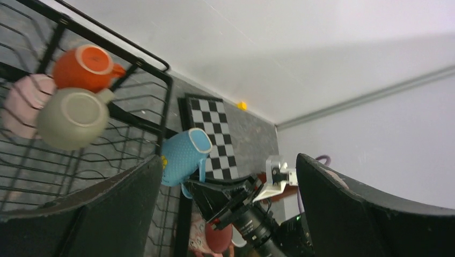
1. Where would you grab the orange mug near (x=86, y=69), its right or left side, to pull it in toward the middle of the image?
A: left B: right
B
2. From the camera's view, to catch the orange mug near (x=86, y=69) before it topples sideways into the blue mug near (x=186, y=148), put the support on its right or left side?
A: right B: left
A
3. With only the camera's flash as light, would the beige cup near (x=73, y=116) receive more flash light than the blue mug near (x=186, y=148)?
A: yes B: no
A
4. If air were blown at the pink ceramic cup near (x=27, y=98) from the photo's middle outward, which way would the pink ceramic cup near (x=27, y=98) be pushed, left or right?
A: right B: left
B
5. After an up-down flip of the picture, where would the blue mug near (x=186, y=148) sit relative to the pink ceramic cup near (x=27, y=98): right or left?
A: right B: left
A
6. If both were the same real size, which would look smaller in the photo: the blue mug near (x=186, y=148) or the beige cup near (x=73, y=116)?
A: the beige cup B: the blue mug
B
